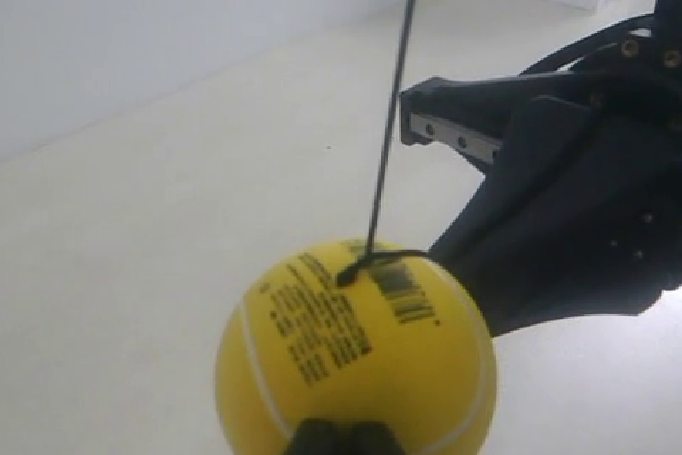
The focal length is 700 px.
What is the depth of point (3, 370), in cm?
37.0
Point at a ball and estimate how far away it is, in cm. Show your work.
Pixel: (391, 347)
Opposite edges: (217, 353), (495, 373)
Span in pixels = sqrt((495 - 217)^2 + (373 - 353)^2) = 279 px
Actual span: about 5.8 cm
Depth = focal length * actual span / span in pixels = 700 * 5.8 / 279 = 14.6 cm
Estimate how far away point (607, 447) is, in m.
0.353
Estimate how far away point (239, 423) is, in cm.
13.9
